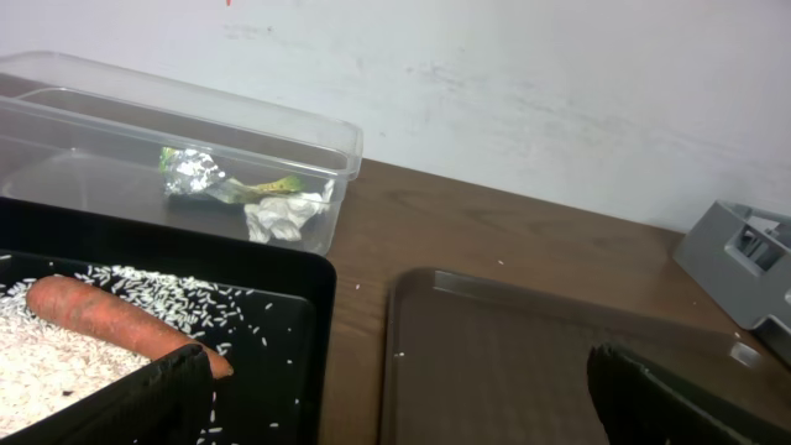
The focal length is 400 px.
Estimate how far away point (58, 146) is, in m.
0.305
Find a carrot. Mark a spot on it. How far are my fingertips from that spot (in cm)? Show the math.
Where the fingertips would meet: at (394, 365), depth ≈ 9.5 cm
Carrot: at (67, 302), depth ≈ 24.5 cm
Forward = object depth - fingertip depth = 24.5 - 9.5 = 15.0 cm
Right of the fingertips ≈ -20.4 cm
Down from the fingertips ≈ 1.5 cm
Total distance = sqrt(forward^2 + right^2 + down^2) = sqrt(15.0^2 + (-20.4)^2 + 1.5^2) = 25.4 cm
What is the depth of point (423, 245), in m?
0.454
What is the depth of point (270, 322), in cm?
30.3
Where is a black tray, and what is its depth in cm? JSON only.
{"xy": [69, 239], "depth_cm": 29.8}
